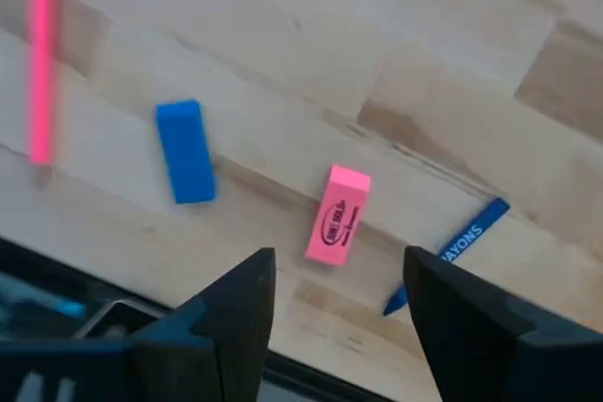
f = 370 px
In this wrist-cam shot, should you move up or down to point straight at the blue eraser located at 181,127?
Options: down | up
up

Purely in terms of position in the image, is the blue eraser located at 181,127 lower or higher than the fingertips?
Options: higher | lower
higher

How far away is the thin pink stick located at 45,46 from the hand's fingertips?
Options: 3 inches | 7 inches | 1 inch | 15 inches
7 inches

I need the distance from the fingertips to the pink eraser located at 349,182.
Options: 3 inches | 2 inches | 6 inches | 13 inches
3 inches

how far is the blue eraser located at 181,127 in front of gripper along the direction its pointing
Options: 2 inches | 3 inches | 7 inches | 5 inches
3 inches

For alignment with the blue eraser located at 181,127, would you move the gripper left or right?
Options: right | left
left

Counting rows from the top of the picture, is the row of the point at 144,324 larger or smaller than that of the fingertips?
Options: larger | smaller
larger

